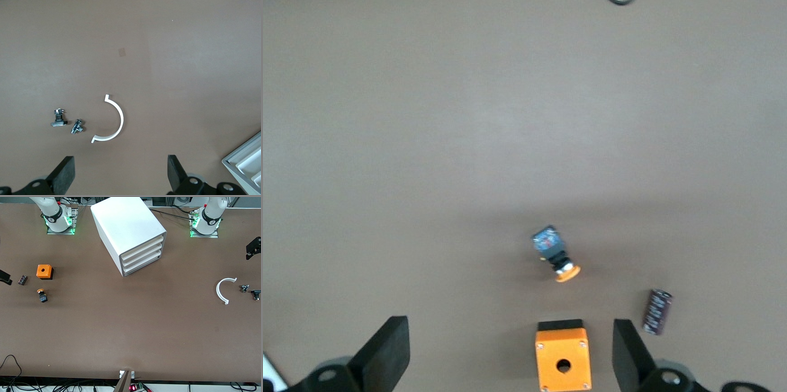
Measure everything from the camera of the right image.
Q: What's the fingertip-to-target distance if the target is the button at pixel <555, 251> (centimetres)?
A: Close to 34.9 centimeters.
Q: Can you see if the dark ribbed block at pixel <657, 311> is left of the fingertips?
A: no
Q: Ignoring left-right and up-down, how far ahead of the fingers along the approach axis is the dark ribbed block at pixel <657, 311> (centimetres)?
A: 33.6 centimeters more.
